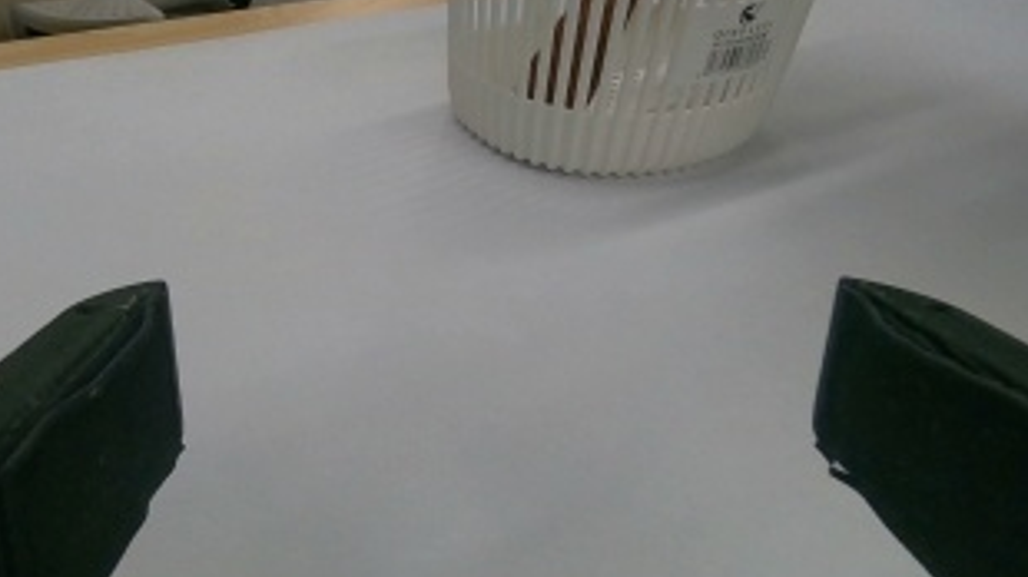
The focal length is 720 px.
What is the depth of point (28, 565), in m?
0.063
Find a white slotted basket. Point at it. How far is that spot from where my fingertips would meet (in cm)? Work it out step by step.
Where the fingertips would meet: at (480, 316), depth ~ 11.4 cm
White slotted basket: at (625, 18), depth ~ 25.0 cm
Forward = object depth - fingertip depth = 25.0 - 11.4 = 13.6 cm
Right of the fingertips ~ 6.2 cm
Down from the fingertips ~ -9.5 cm
Straight-line distance = sqrt(forward**2 + right**2 + down**2) = sqrt(13.6**2 + 6.2**2 + (-9.5)**2) = 17.7 cm
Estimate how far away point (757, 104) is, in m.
0.294
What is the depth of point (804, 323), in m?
0.231
